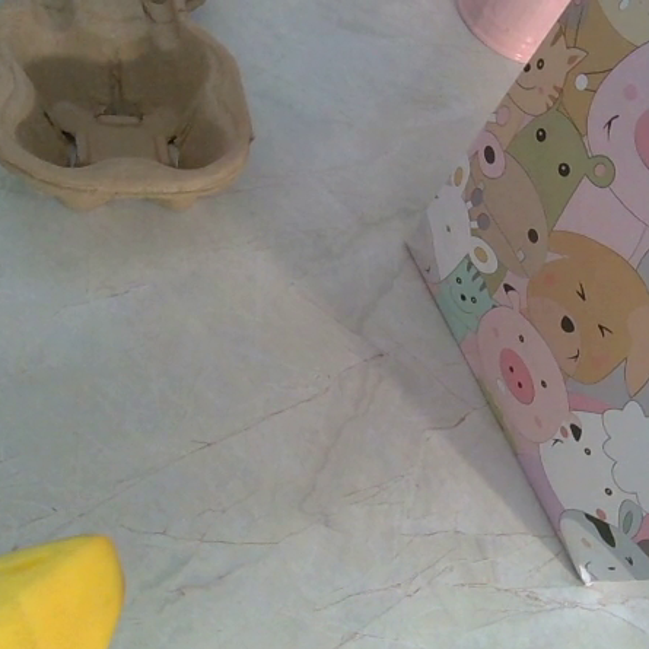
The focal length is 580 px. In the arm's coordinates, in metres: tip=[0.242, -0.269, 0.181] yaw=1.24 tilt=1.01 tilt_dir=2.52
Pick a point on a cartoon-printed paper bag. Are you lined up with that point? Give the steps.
Cartoon-printed paper bag: at (648, 247)
Going straight down, the gripper lands at: (240, 622)
Gap right in the image ≈ 0.101 m
Gap up in the image ≈ 0.112 m
Image right, in the arm's axes = (cos(yaw), sin(yaw)) = (cos(1.24), sin(1.24)) = (0.325, 0.946)
Image up, in the arm's axes = (-sin(yaw), cos(yaw)) = (-0.946, 0.325)
Move = gap right * image right + gap up * image up = 0.101 * (0.325, 0.946) + 0.112 * (-0.946, 0.325) = (-0.073, 0.132) m
Target = tip + move = (0.242, -0.269) + (-0.073, 0.132) = (0.169, -0.137) m
Length of the move = sqrt((-0.073)^2 + 0.132^2) = 0.151 m
Lined up (within 0.02 m)? 0.151 >= 0.02, so no
